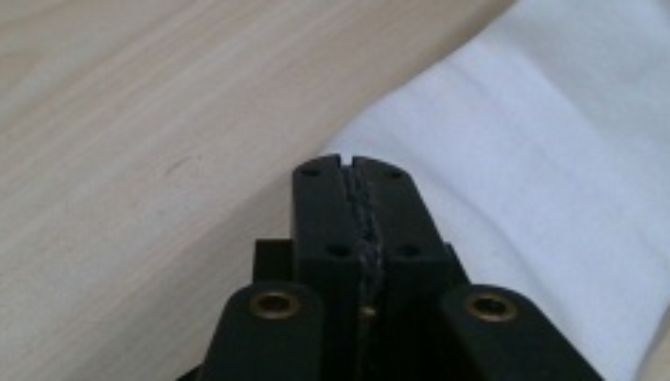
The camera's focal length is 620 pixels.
Check whether the distance from the camera to the sock at (603, 135) is below 30 centimeters.
A) No
B) Yes
Answer: B
I'd like the distance from the camera to the spot at (478, 83).
A) 32 centimeters
B) 9 centimeters
C) 5 centimeters
D) 17 centimeters
Answer: D
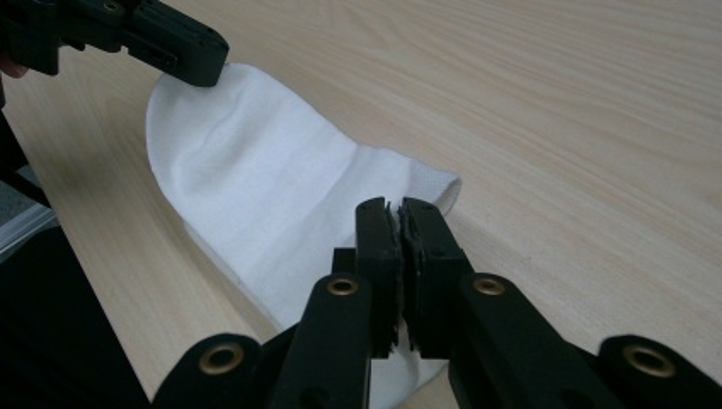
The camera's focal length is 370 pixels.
Check whether the distance from the camera to the sock at (256, 186) is below 30 centimeters.
A) Yes
B) No
Answer: A
I'd like the distance from the camera to the spot at (419, 254).
A) 8 centimeters
B) 5 centimeters
Answer: A
